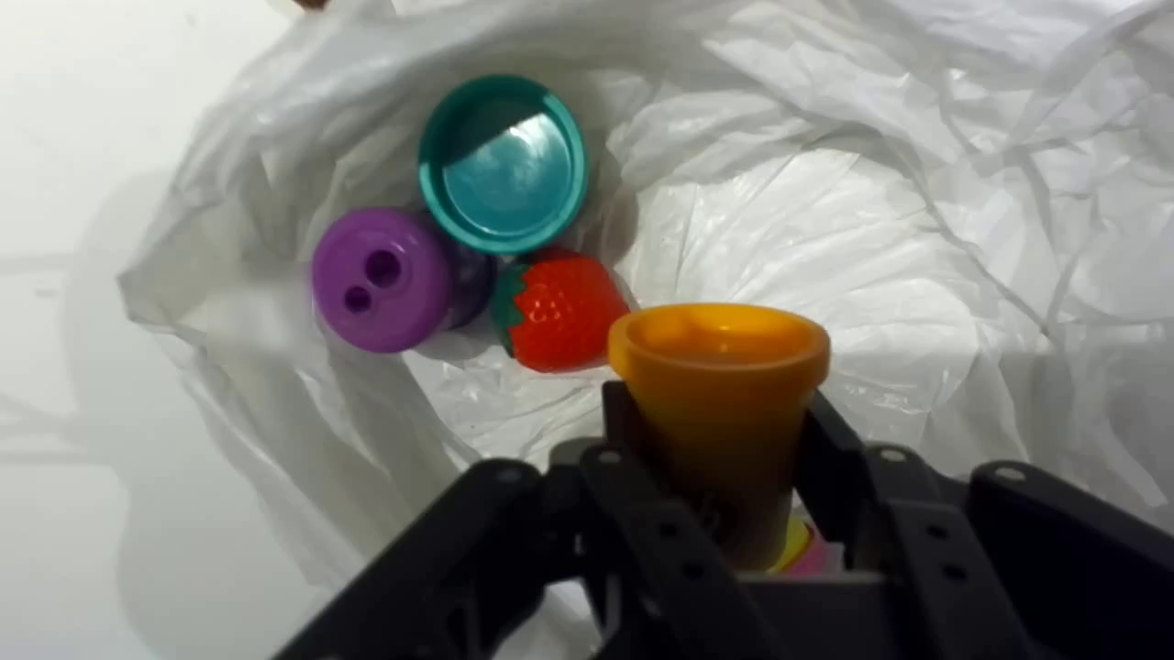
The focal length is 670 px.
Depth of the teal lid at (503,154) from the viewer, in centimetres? Estimated at 19.8 cm.
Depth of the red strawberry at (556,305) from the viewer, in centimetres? Estimated at 21.3 cm.
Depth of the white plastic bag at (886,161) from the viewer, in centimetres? Estimated at 22.7 cm.
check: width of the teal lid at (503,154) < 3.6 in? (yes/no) yes
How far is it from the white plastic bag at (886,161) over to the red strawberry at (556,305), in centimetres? Around 12.2 cm, point to point.
